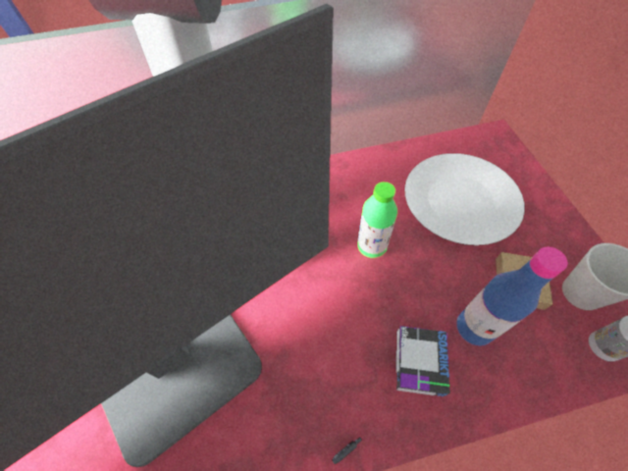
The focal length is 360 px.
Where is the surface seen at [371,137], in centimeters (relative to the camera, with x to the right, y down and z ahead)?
(14.4, -24.4, 89.7)

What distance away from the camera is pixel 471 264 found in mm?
642

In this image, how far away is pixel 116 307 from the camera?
0.35m

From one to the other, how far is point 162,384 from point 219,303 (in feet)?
0.58

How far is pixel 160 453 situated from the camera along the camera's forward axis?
490 millimetres

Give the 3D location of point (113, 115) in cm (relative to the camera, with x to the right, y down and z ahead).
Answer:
(-12.6, -7.6, 22.5)

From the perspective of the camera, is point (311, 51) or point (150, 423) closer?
point (311, 51)

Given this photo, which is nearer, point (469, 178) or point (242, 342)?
point (242, 342)

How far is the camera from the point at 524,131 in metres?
2.15

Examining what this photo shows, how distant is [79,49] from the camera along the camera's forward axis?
57.0cm

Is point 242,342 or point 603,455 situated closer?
point 242,342

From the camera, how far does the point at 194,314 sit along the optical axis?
0.46m

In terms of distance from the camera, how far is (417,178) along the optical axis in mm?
734

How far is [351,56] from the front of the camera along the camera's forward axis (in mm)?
700

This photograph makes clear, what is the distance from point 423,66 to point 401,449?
71.5cm

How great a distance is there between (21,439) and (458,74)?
965 mm

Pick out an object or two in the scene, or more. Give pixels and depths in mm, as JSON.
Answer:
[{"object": "cup", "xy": [606, 270], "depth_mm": 585}, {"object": "monitor", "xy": [159, 238], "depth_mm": 325}, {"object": "bottle", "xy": [378, 221], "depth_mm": 558}]

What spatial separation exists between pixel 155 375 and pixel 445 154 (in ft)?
2.23
